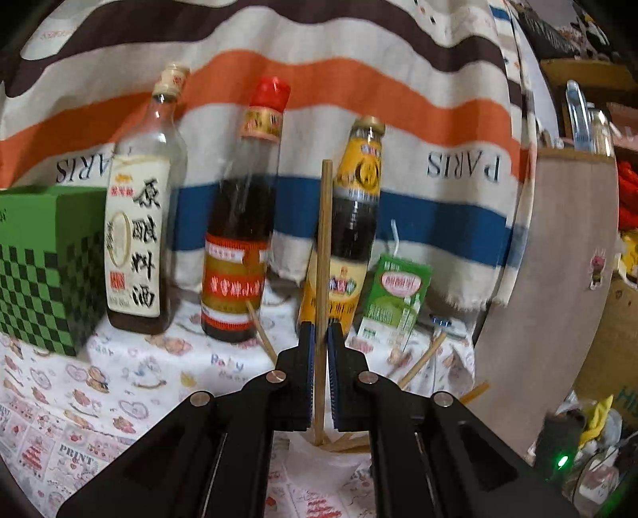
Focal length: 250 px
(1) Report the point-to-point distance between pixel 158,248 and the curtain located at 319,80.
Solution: 22.6 centimeters
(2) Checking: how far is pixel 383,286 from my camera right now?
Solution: 27.6 centimeters
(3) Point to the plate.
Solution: No plate in view
